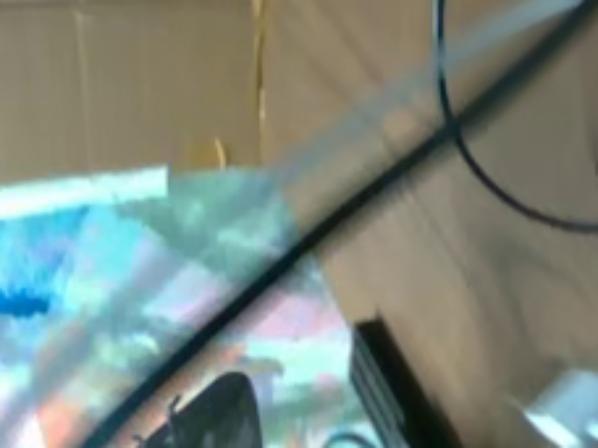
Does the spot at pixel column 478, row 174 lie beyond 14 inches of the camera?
yes
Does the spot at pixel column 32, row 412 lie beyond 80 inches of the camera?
no
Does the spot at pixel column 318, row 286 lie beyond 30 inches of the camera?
yes
